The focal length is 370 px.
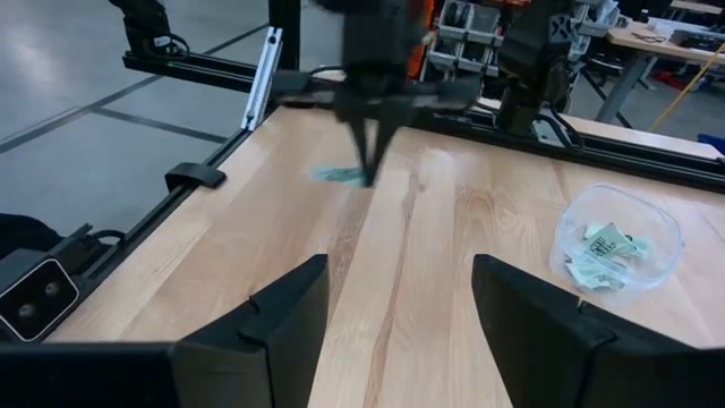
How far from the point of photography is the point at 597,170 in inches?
20.81

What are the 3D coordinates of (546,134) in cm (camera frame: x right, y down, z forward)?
(26.9, -10.6, 53.9)

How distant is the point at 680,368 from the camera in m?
0.044

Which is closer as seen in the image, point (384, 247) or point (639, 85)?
point (384, 247)

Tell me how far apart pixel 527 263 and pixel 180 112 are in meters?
2.308

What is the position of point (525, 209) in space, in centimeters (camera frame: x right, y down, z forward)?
(19.1, 0.3, 43.6)

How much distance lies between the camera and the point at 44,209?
4.792ft

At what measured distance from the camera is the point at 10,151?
1.714m

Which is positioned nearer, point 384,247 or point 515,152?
point 384,247

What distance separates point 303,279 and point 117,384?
51 mm

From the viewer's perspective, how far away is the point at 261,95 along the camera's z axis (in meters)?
0.510

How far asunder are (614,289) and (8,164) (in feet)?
7.433

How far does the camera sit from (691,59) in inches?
65.95

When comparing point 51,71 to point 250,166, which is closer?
point 250,166

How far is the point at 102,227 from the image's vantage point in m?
1.420

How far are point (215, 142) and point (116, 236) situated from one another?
1803mm

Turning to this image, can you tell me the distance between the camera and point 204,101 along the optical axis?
233.5 cm
